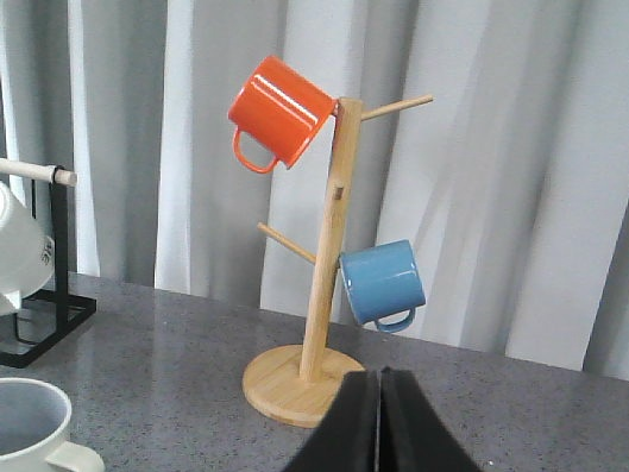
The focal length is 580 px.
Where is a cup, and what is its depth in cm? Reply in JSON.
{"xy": [382, 279], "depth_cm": 53.4}
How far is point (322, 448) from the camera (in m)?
0.08
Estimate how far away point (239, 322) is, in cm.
69.7
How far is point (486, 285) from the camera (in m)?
0.72
